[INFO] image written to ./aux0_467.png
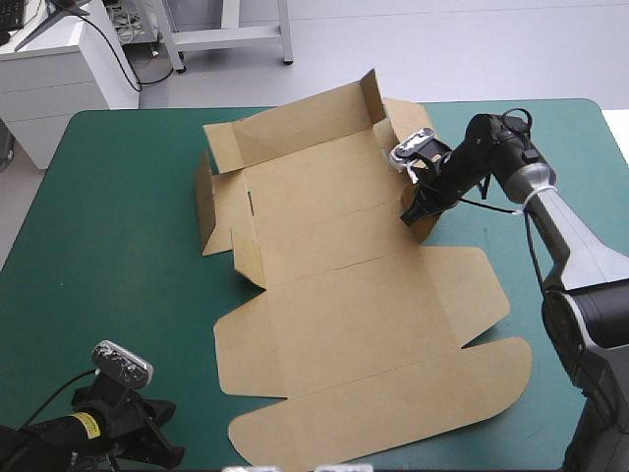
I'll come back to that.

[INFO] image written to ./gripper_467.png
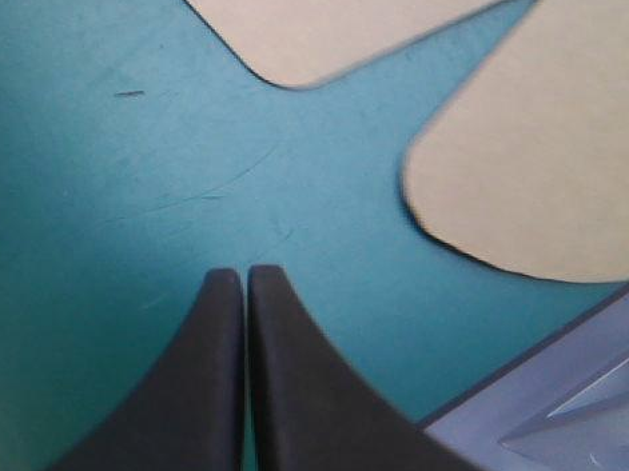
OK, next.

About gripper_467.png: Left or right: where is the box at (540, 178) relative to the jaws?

right

